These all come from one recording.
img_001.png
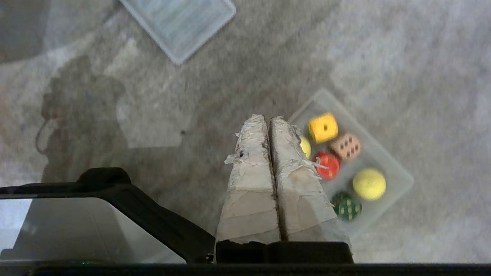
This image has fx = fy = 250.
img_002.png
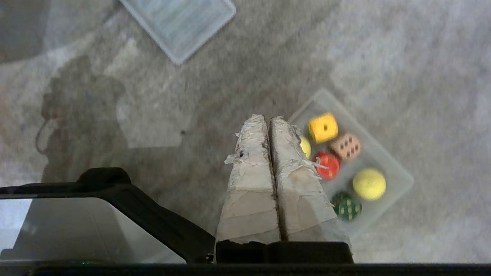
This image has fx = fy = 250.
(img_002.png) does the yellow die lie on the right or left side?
right

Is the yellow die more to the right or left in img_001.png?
right

